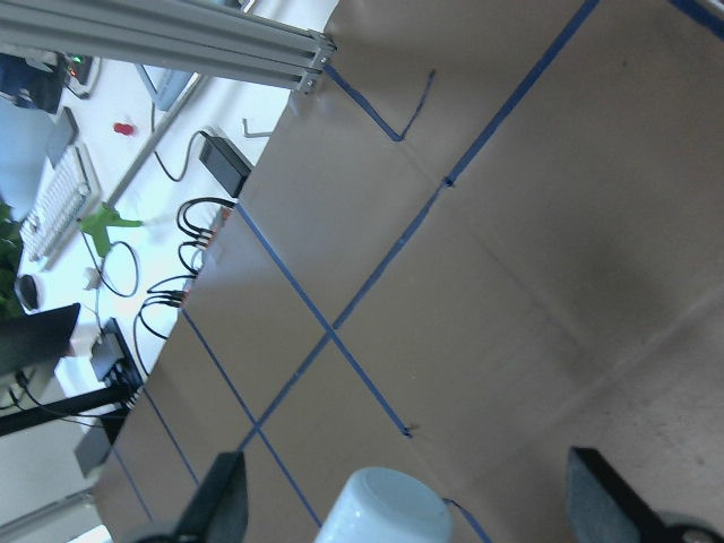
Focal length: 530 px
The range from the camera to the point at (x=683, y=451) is 438 millimetres.
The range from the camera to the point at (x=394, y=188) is 582 millimetres.
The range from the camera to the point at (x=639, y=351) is 449 millimetres.
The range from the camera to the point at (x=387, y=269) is 603 millimetres.
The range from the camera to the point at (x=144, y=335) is 1094 millimetres.
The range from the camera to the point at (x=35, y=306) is 1482 millimetres.
